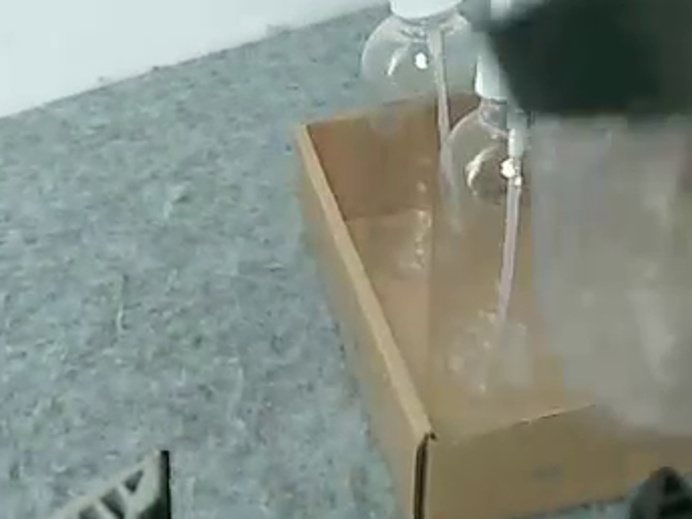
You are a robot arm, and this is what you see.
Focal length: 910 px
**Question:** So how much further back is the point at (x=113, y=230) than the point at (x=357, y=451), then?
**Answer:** Roughly 3.7 inches.

